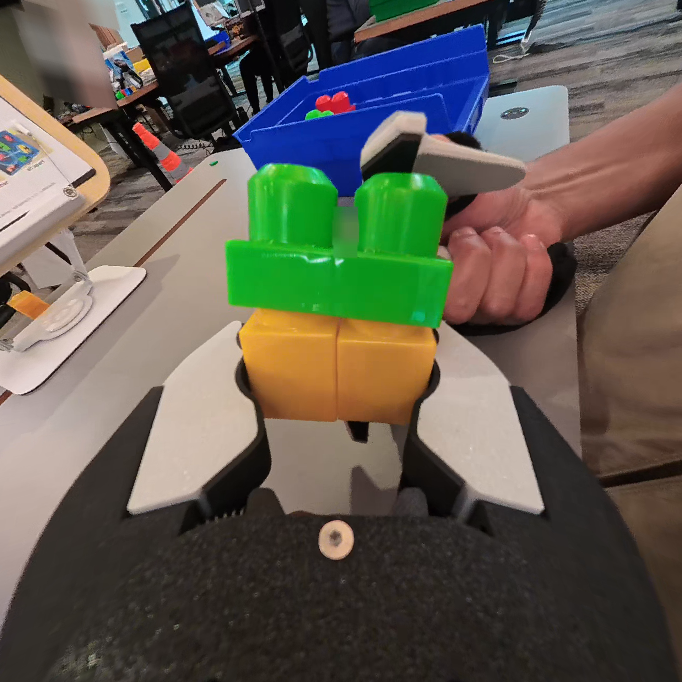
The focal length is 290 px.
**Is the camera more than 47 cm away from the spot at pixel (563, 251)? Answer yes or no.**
no

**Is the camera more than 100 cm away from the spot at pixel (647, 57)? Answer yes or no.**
yes

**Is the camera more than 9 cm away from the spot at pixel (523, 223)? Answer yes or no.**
yes

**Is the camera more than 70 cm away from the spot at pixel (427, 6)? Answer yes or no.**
yes

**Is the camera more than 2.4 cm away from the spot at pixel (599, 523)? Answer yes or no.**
yes

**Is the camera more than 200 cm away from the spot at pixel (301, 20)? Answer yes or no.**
yes

